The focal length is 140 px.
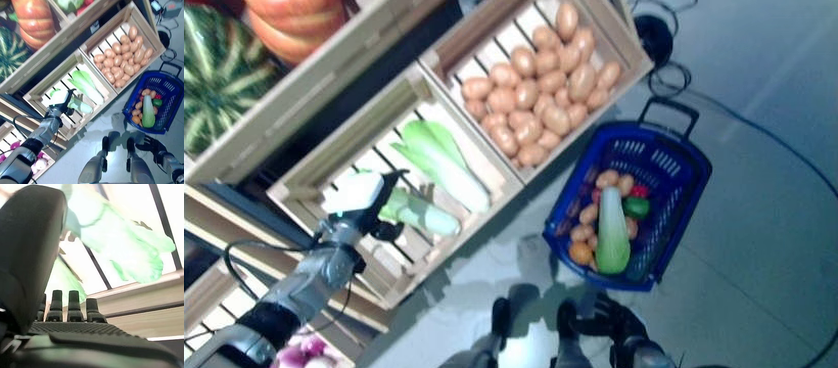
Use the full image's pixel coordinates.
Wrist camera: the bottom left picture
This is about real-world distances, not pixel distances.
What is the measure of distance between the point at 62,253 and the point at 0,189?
18.6 cm

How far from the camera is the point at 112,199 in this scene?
0.282 metres

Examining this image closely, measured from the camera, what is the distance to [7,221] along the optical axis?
6.1cm

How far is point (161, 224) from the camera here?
0.298 m

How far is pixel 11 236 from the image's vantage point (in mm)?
57

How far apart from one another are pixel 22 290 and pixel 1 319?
0.047ft

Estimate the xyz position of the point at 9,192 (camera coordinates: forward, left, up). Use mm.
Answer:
(267, 168, 175)

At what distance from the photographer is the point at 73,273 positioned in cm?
37.2

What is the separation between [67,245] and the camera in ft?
1.106

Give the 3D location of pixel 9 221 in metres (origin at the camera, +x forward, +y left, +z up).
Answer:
(0.062, 0.039, 0.027)

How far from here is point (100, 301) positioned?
1.173 ft

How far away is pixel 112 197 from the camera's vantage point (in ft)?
0.917

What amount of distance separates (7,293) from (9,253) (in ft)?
0.057

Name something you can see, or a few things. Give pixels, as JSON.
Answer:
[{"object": "leafy vegetable", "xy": [119, 240]}]
